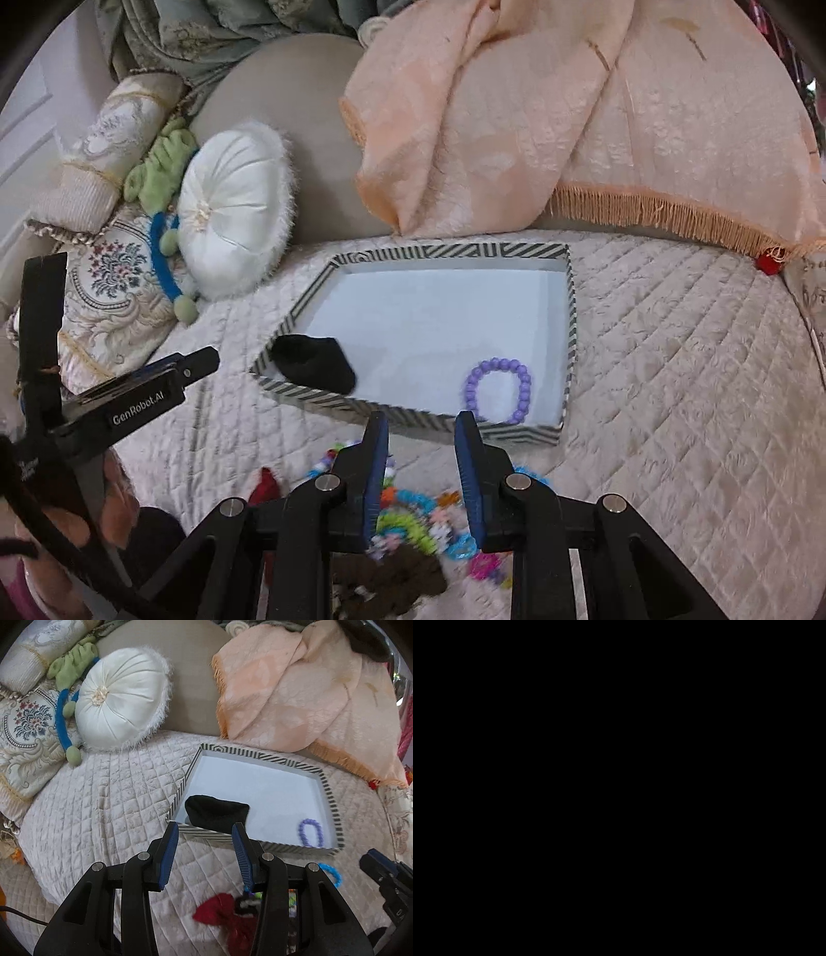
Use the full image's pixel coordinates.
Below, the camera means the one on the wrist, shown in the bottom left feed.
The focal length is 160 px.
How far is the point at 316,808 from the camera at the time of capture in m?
0.295

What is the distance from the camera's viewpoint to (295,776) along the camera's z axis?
1.188 ft

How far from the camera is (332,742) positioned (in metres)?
0.349

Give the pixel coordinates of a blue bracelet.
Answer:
[334, 874]

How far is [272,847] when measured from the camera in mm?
226

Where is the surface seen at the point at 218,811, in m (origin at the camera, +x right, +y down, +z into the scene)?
(0.022, 0.034, 0.246)

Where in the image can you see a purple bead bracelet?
(311,832)

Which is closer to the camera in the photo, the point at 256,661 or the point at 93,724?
the point at 256,661

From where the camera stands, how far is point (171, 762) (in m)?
0.401

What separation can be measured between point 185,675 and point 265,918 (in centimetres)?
56.4

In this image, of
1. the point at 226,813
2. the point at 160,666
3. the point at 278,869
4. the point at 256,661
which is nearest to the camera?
the point at 278,869

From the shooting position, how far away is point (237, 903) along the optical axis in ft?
0.572

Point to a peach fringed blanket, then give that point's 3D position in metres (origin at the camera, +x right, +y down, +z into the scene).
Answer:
(297,687), at (0.262, -0.287, 0.325)

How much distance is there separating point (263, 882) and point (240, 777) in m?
0.305

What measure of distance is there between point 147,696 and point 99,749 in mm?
230

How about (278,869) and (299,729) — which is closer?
(278,869)

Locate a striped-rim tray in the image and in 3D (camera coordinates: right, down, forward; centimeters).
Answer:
[258,756], at (13.3, -8.2, 37.1)

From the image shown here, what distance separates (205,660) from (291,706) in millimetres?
294

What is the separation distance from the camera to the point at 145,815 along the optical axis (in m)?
0.289

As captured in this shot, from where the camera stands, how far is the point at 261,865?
0.073m

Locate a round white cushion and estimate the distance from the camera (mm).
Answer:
(121,699), 353 mm

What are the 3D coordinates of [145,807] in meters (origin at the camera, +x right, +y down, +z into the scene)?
(-0.116, 0.036, 0.302)
